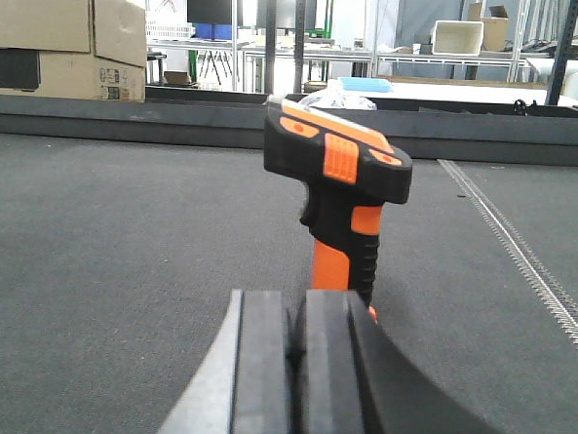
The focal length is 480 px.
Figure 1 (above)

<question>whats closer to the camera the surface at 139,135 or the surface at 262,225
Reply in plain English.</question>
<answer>The surface at 262,225, by the look of it.</answer>
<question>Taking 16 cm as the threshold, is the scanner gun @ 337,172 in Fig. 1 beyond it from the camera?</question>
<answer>Yep</answer>
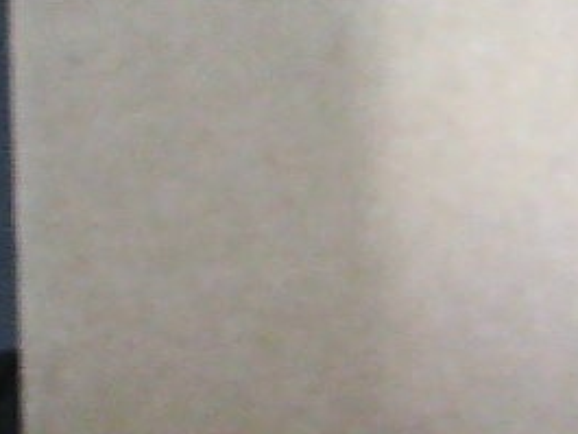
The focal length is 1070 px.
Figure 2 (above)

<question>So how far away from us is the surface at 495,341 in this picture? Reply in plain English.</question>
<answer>I'd estimate 8.3 cm.</answer>
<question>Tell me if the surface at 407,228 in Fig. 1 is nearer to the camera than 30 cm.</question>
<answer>Nope</answer>
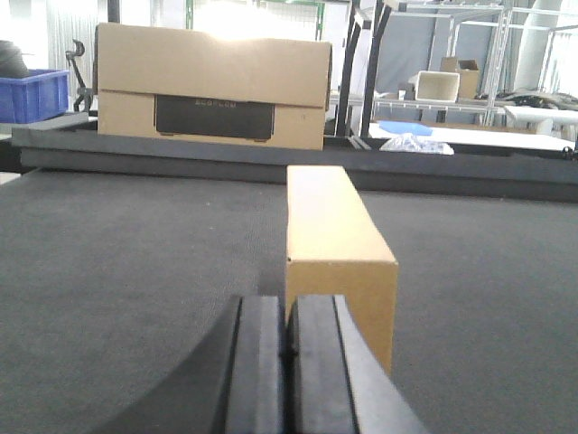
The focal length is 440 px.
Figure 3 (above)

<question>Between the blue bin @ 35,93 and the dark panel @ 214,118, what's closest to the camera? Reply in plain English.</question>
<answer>The dark panel, by the look of it.</answer>
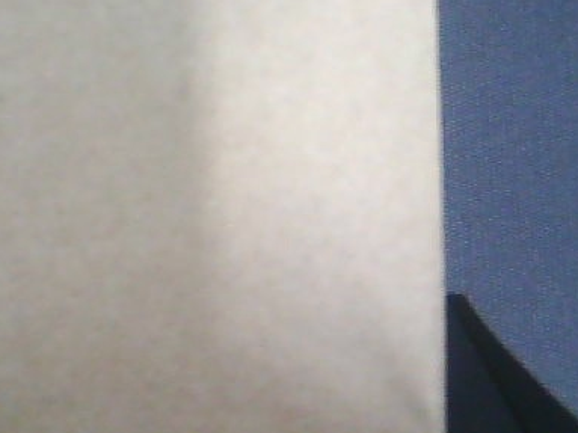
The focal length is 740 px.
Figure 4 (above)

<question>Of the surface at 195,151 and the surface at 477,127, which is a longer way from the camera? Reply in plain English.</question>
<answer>Looks like the surface at 477,127.</answer>
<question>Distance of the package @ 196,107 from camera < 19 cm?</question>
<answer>Yep</answer>
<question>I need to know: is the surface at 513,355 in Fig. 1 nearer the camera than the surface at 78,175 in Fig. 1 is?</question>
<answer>Yep</answer>
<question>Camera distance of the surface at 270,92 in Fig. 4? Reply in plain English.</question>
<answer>Its depth is about 8.0 cm.</answer>
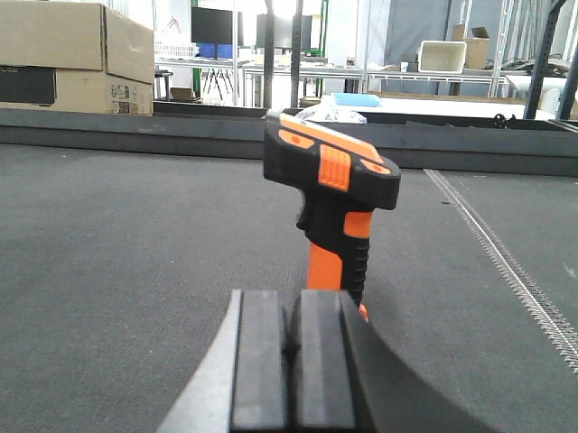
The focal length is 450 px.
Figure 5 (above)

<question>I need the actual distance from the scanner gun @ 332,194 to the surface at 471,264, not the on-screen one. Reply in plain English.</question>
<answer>29.4 cm or so.</answer>
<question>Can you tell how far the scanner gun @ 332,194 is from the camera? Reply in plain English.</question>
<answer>It's roughly 30.4 cm from the lens.</answer>
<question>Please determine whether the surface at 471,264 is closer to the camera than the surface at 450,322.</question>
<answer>Nope</answer>
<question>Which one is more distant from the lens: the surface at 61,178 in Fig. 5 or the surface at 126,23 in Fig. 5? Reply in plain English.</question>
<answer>The surface at 126,23 in Fig. 5 is further.</answer>
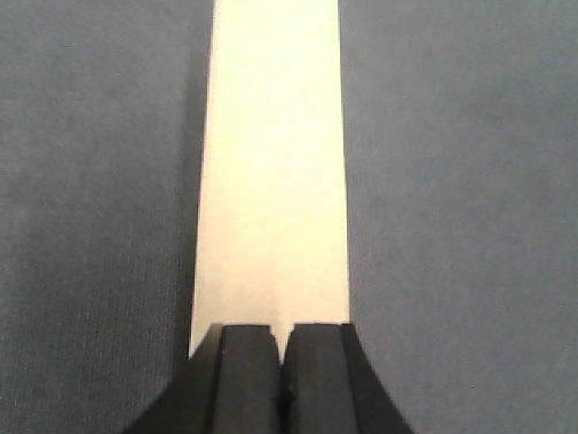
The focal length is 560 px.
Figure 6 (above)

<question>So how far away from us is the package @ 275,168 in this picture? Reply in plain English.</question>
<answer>The depth is 22.6 cm.</answer>
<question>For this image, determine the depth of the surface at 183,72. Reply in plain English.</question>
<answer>The camera is 41.0 cm from the surface at 183,72.</answer>
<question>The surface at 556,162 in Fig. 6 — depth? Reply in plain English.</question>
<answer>42.5 cm.</answer>
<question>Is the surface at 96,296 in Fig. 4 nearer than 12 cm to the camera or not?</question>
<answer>Yep</answer>
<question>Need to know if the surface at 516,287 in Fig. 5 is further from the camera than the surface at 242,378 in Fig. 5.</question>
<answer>Yep</answer>
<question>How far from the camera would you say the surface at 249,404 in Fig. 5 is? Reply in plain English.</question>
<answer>Roughly 7.7 cm.</answer>
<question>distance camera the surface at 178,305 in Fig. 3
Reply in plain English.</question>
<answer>It's about 45.9 cm away.</answer>
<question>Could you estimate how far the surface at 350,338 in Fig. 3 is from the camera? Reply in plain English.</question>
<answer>10.0 cm from the camera.</answer>
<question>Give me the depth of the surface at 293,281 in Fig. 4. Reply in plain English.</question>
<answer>That's 8.1 cm.</answer>
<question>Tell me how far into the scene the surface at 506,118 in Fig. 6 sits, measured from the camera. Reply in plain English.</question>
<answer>I'd say 43.4 cm.</answer>
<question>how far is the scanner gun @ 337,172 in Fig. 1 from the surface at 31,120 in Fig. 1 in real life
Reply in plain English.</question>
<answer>Approximately 88.9 cm.</answer>
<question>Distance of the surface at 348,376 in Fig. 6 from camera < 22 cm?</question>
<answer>Yep</answer>
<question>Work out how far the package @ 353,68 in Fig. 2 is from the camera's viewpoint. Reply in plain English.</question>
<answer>It's 8.2 cm away.</answer>
